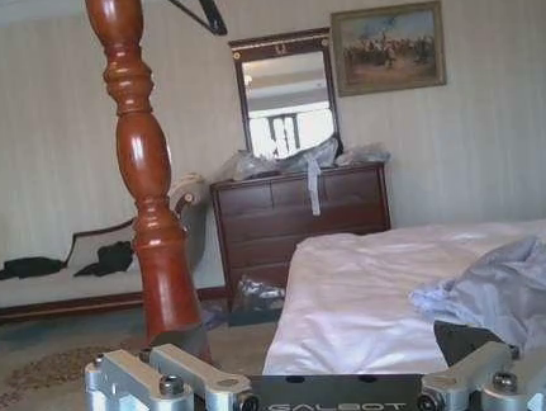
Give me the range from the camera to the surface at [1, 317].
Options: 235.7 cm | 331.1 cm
331.1 cm
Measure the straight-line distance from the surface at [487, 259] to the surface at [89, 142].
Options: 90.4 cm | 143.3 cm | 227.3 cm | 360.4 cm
360.4 cm
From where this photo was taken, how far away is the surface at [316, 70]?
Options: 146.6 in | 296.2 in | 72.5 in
146.6 in
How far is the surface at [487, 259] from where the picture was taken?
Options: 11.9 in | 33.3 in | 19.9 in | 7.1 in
33.3 in
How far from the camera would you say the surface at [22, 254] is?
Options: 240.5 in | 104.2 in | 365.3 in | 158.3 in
158.3 in
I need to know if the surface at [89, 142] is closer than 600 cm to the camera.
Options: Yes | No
Yes
